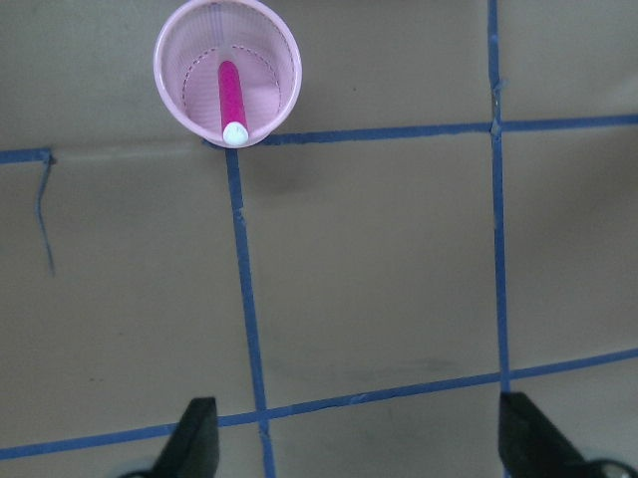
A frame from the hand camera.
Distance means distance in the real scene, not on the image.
range the point at [35, 399] to the point at [152, 134]:
0.245 meters
distance camera to the point at [152, 134]:
0.377 meters
viewer distance to the point at [265, 215]:
0.401 meters
Euclidean the point at [147, 424]–the point at [265, 215]:
0.213 meters
camera depth of the point at [346, 417]:
0.438 meters
